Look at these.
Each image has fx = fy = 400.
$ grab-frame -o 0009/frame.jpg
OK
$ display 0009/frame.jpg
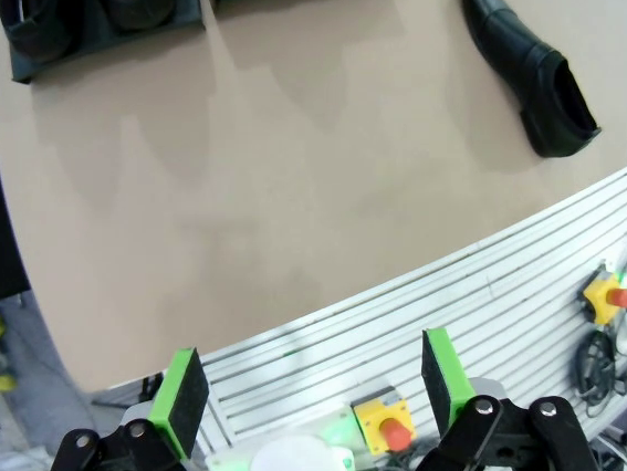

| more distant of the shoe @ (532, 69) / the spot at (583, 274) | spot at (583, 274) |
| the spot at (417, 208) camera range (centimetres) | 45 |
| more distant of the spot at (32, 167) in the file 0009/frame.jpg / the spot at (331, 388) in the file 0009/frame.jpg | spot at (331, 388) in the file 0009/frame.jpg |
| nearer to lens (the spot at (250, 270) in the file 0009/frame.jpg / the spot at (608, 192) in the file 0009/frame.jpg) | spot at (250, 270) in the file 0009/frame.jpg |
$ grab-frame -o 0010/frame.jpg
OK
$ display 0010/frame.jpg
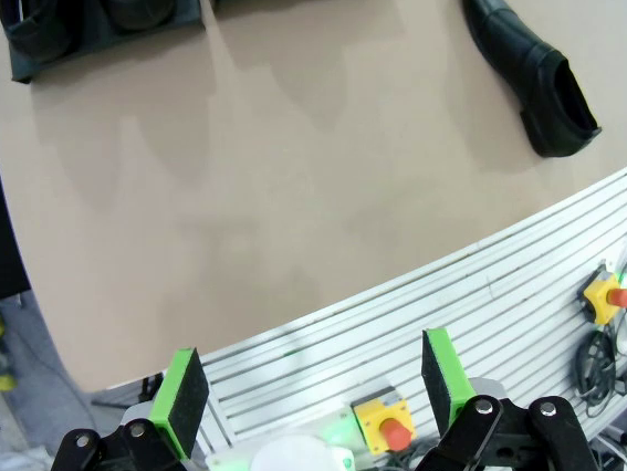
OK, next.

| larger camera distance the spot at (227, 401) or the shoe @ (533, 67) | spot at (227, 401) |
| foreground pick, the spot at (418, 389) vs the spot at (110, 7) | spot at (110, 7) |
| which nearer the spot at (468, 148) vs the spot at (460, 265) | spot at (468, 148) |
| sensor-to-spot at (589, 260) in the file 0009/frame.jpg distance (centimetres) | 67 |
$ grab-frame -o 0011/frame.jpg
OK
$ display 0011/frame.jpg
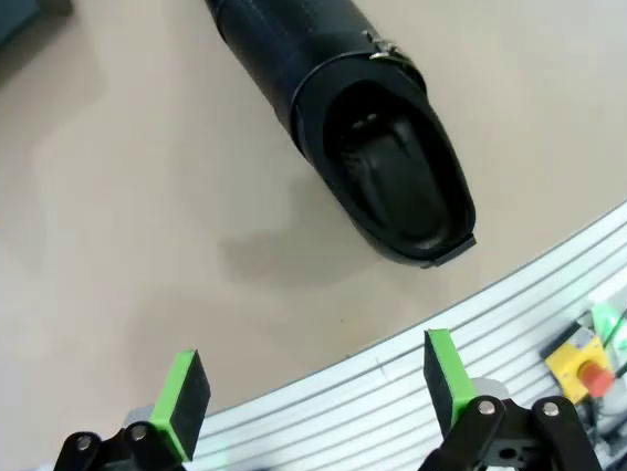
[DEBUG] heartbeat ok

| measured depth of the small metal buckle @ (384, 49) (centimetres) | 19 |
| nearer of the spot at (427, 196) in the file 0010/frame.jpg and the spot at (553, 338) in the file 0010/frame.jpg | spot at (427, 196) in the file 0010/frame.jpg |
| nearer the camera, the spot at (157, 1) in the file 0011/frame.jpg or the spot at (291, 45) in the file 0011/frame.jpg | spot at (291, 45) in the file 0011/frame.jpg |
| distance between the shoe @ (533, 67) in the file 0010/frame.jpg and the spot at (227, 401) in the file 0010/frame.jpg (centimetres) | 62 |
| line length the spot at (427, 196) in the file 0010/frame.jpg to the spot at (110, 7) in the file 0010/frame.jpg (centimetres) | 39 |
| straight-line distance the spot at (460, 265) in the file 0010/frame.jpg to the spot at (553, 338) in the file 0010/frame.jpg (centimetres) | 27 |
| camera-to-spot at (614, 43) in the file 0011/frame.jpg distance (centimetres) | 26 |
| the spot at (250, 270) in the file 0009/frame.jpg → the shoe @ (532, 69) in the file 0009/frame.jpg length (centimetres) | 41 |
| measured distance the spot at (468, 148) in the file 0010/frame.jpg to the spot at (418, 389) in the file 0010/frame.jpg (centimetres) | 39 |
